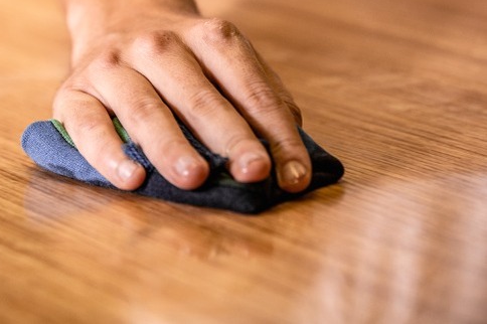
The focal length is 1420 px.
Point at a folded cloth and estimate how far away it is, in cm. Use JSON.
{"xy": [154, 185], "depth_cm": 63.5}
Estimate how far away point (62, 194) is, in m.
0.658
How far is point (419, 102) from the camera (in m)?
0.769
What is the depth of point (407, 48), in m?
0.865
